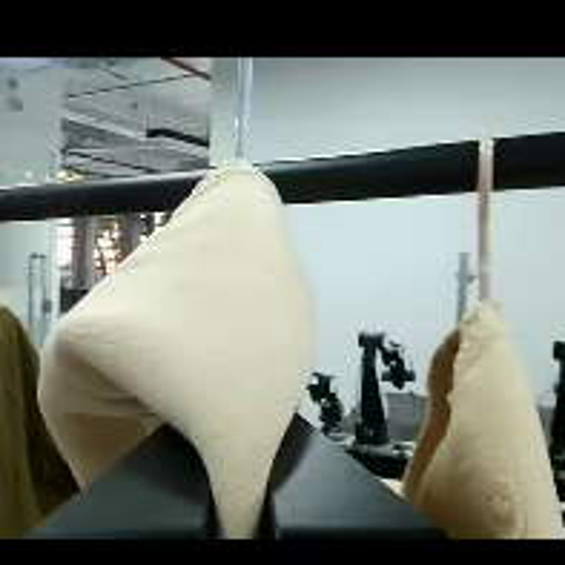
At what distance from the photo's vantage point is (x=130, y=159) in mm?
6684

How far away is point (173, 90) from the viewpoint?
6308mm

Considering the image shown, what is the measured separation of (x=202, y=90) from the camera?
6.278 meters

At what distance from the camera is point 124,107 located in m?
6.391
